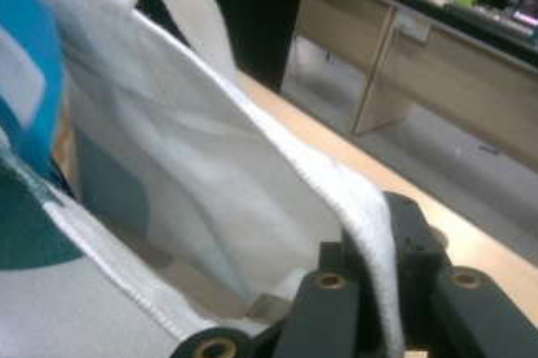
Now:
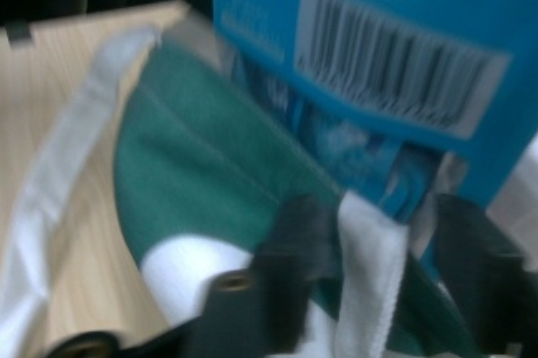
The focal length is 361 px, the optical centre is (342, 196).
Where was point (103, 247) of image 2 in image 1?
out of view
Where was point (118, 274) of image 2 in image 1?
out of view
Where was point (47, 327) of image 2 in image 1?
out of view
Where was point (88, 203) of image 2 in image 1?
out of view
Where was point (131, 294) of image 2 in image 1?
out of view
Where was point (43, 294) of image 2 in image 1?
out of view
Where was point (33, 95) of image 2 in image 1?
out of view
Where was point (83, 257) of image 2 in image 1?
out of view
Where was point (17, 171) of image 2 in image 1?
out of view
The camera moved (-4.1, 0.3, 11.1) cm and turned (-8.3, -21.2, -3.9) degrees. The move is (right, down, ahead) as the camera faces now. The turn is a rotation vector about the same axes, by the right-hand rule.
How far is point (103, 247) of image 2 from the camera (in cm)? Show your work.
Match in image 1: out of view, so can't triangulate
Estimated depth ~ 23.4 cm
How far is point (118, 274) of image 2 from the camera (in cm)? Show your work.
Match in image 1: out of view, so can't triangulate
Estimated depth ~ 22.2 cm
